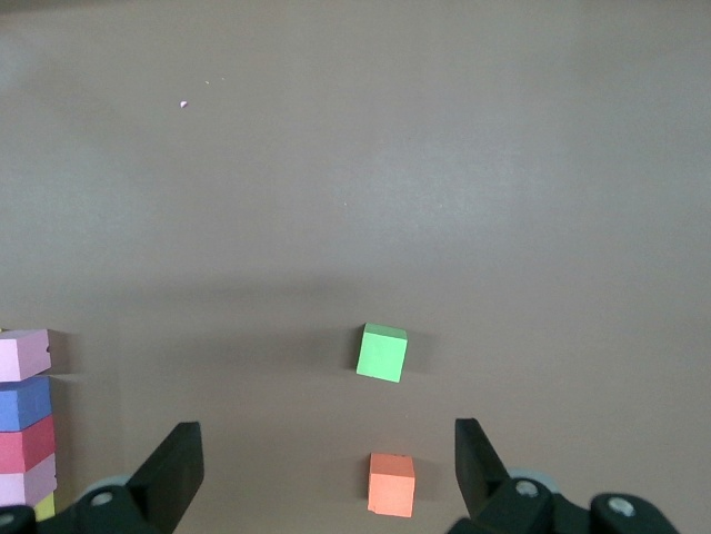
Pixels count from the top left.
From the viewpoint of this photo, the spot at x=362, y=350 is 0.584 m away.
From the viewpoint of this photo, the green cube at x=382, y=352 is 0.582 m away.
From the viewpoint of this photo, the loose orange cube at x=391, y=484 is 0.600 m away.
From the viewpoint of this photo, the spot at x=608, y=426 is 0.642 m away.
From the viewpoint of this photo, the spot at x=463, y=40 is 0.593 m away.
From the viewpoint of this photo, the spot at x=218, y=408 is 0.650 m away.
